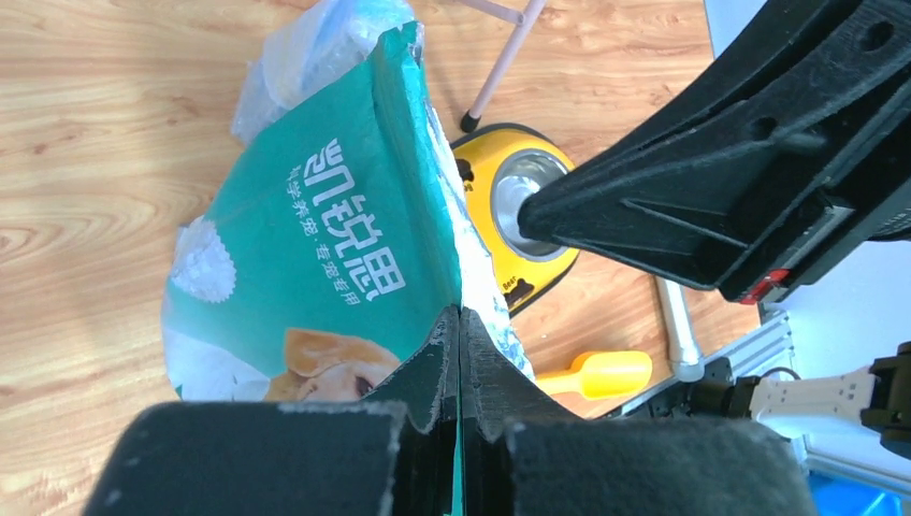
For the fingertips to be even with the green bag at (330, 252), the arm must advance 31 mm.
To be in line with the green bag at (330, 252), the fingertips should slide 48 mm left.
